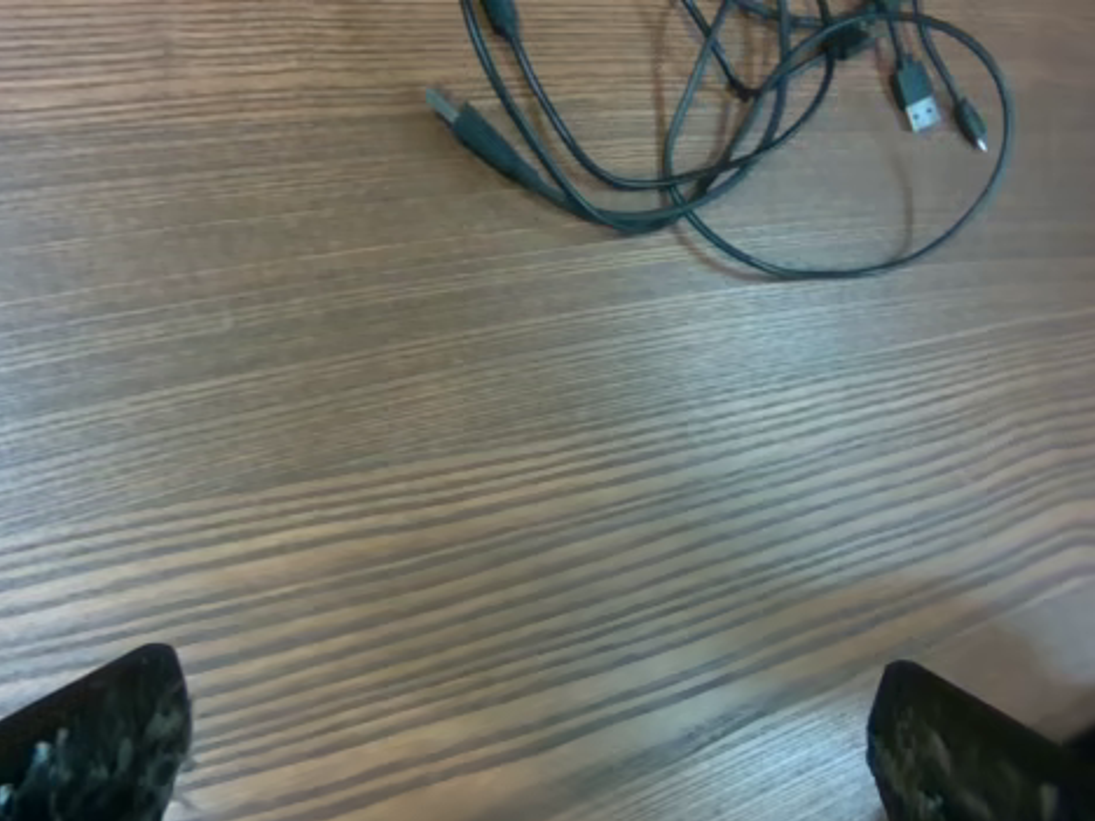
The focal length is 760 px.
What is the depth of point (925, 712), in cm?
8.3
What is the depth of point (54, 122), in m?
0.23
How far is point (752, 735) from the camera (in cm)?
32.8
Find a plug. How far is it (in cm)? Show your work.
Location: (908, 80)
Edges: (903, 62), (925, 128)
Apparent span = sqrt((925 - 903)^2 + (128 - 62)^2) = 70 px
Actual span: about 3.2 cm
Distance from the camera = focal length * actual span / apparent span = 760 * 3.2 / 70 = 34.7 cm
